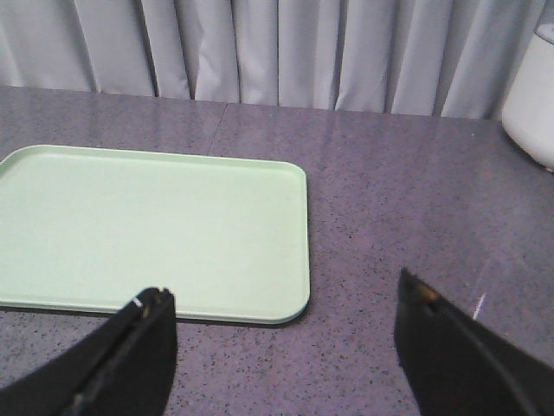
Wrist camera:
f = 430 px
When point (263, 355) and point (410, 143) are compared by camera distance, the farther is point (410, 143).
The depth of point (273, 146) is 62.9 centimeters.
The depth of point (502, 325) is 37.5 centimeters.
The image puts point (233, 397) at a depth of 30.9 centimeters.
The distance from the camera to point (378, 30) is 67.2 centimeters.
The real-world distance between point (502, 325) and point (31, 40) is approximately 79.7 centimeters.
